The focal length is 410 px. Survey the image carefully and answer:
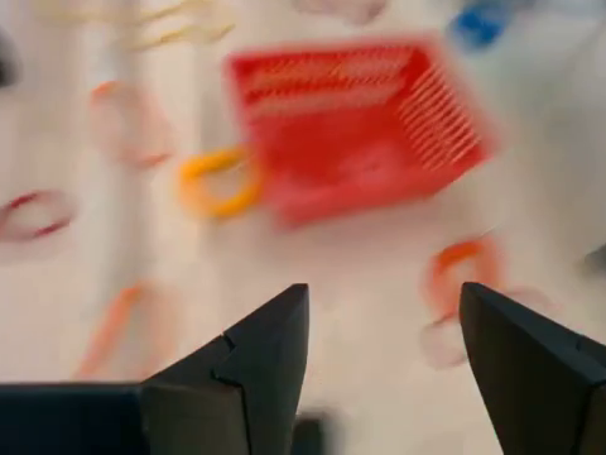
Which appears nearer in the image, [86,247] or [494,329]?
[494,329]

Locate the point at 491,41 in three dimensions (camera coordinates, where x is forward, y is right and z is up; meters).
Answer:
(0.390, 0.189, 0.187)

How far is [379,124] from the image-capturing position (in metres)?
0.326

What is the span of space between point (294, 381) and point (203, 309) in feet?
0.576

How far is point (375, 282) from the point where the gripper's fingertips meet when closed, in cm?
16.6

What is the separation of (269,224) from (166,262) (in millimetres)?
69

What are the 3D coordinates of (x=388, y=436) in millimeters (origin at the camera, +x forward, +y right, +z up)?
(230, 49, -121)

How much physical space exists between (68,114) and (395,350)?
27.6cm

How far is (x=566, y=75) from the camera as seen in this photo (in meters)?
0.383

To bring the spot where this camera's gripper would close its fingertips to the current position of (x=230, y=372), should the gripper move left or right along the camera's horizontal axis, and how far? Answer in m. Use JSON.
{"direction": "left", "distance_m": 0.032}

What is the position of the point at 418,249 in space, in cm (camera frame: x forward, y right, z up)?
(28.3, 8.2, -1.6)

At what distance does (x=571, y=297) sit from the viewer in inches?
10.99

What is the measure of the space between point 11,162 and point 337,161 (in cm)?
21.5

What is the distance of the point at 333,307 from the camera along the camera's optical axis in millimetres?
260

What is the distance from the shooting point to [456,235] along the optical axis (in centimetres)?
29.2

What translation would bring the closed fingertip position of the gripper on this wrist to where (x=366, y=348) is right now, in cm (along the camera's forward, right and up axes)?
(14.3, 1.8, -5.6)

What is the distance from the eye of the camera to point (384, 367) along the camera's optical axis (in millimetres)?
247

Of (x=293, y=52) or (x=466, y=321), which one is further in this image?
(x=293, y=52)

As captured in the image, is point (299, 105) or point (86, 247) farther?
point (299, 105)

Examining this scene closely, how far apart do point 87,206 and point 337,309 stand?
0.172 m

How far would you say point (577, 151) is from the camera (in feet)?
1.118

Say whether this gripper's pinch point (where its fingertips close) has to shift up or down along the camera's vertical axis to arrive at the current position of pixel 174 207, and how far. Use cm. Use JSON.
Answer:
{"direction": "up", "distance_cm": 3.2}

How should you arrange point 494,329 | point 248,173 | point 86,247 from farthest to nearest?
1. point 248,173
2. point 86,247
3. point 494,329

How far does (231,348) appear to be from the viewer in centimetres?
7.0

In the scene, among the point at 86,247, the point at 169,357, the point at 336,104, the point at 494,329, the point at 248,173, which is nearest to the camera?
the point at 494,329

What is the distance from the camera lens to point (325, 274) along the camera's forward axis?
0.269 m
